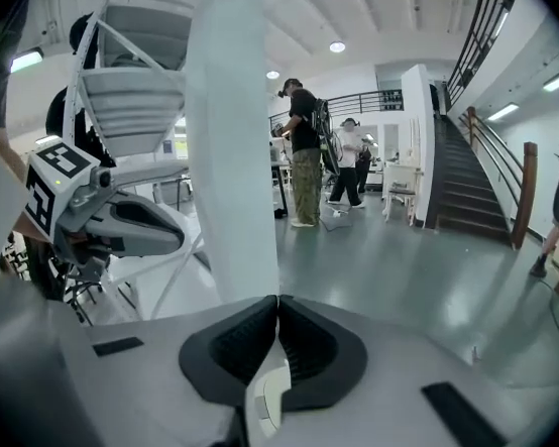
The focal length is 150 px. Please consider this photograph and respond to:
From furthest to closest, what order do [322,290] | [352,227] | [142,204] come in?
[352,227]
[322,290]
[142,204]

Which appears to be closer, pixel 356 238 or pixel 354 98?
pixel 356 238

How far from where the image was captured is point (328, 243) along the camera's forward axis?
4.451 ft

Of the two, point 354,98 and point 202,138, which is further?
point 354,98

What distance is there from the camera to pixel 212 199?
1.494ft

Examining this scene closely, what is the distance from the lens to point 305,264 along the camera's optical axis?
106.5 centimetres

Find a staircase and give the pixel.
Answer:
(471, 181)

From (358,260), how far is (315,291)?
0.480m

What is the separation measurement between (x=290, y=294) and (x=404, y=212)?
8.588ft

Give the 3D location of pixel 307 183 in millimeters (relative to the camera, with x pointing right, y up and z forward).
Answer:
(300, 435, 1580)

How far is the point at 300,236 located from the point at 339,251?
1.460 ft

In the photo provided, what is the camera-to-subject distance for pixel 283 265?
1065 mm

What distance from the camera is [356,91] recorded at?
13.841 ft

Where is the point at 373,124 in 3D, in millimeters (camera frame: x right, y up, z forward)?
(3492, 3629, 4416)

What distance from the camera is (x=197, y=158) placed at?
0.458 metres

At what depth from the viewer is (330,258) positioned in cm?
112.3

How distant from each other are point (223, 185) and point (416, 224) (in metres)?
2.267

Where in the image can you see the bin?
(266, 399)

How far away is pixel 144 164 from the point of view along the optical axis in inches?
17.72
